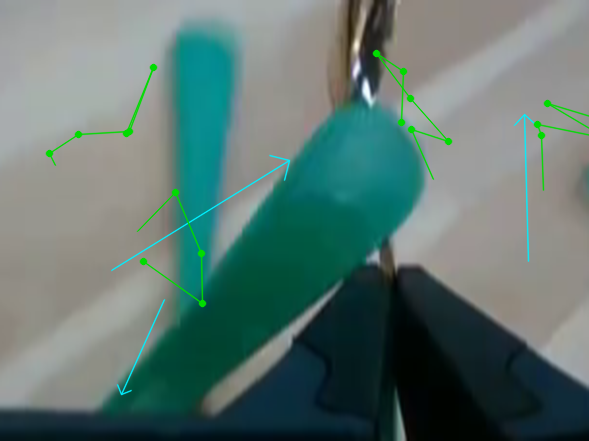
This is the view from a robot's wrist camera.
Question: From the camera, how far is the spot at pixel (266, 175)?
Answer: Approx. 7.8 inches.

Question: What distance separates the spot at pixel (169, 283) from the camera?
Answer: Approx. 7.1 inches.

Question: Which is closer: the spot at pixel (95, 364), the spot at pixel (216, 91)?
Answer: The spot at pixel (95, 364).

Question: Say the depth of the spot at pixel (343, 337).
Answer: Approx. 3.1 inches.

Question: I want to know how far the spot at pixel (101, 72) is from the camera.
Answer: Approx. 7.7 inches.

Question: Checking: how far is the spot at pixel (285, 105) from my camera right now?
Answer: Approx. 8.3 inches.

